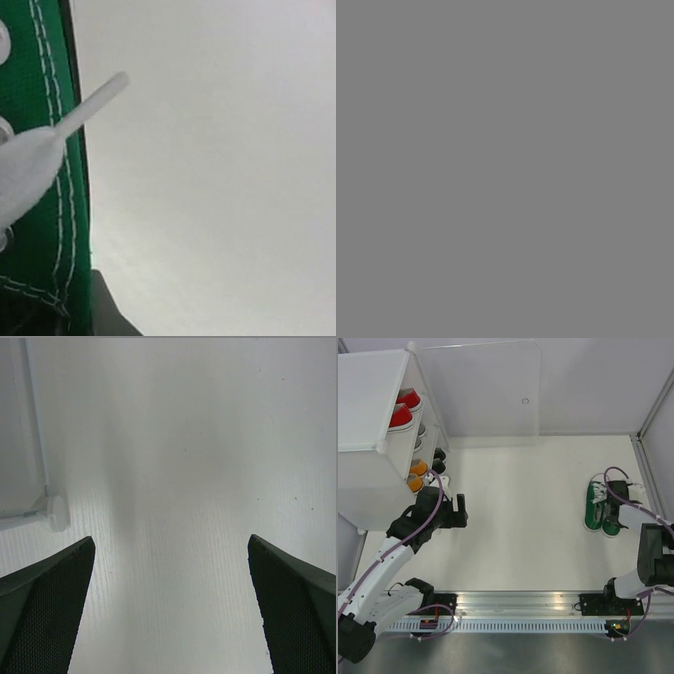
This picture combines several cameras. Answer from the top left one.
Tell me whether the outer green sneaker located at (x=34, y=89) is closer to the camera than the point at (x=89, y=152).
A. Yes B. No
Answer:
A. Yes
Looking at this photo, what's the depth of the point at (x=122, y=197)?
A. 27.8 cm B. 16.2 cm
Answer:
B. 16.2 cm
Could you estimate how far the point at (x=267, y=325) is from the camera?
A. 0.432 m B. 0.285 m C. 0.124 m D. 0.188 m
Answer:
D. 0.188 m
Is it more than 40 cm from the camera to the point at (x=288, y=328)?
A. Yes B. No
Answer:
B. No
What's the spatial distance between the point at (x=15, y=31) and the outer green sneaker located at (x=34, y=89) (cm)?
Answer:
1.2 cm
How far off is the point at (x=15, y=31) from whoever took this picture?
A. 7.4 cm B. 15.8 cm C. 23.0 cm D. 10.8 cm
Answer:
D. 10.8 cm
